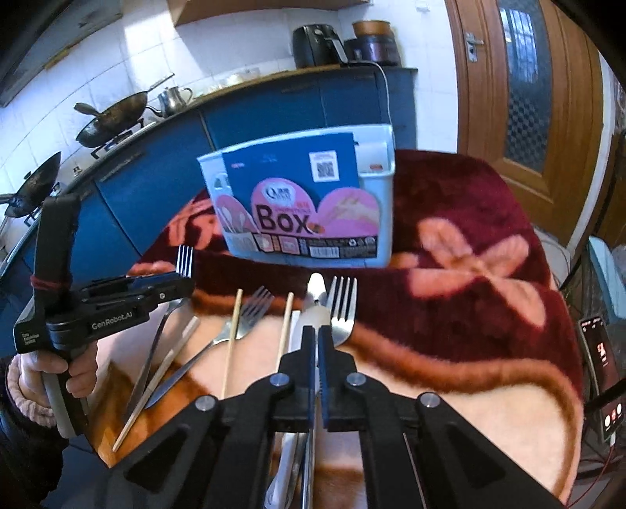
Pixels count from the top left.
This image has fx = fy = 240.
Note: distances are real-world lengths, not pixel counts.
The distance from the spot at pixel (x=330, y=298) to the spot at pixel (x=272, y=109) is 78 centimeters.
The range from the camera to the spot at pixel (x=348, y=168) is 16 centimeters.
Of the spot at pixel (x=463, y=174) and the spot at pixel (x=341, y=306), the more remote from the camera is the spot at pixel (x=463, y=174).
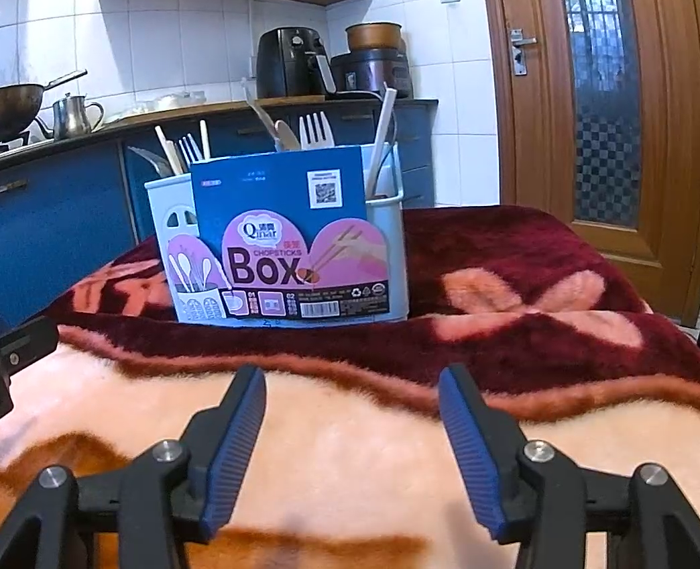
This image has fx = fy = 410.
The distance from the spot at pixel (x=138, y=26) to the spot at pixel (x=271, y=454) is 144 centimeters.
The range from the camera to the spot at pixel (x=652, y=402) is 16 centimeters.
Of the spot at pixel (x=322, y=503) and the spot at pixel (x=635, y=156), the more remote from the camera is the spot at pixel (x=635, y=156).
